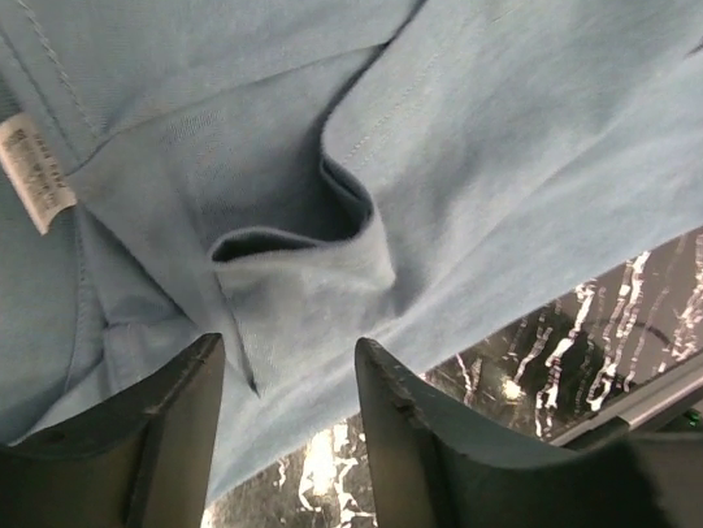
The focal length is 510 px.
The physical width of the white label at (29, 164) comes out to 1.2cm.
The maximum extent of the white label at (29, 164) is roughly 2.5cm.
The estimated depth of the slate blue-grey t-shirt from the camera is 16.6cm.
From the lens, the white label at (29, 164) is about 12.6cm away.
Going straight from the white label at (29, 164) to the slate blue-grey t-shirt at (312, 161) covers 8.3cm.
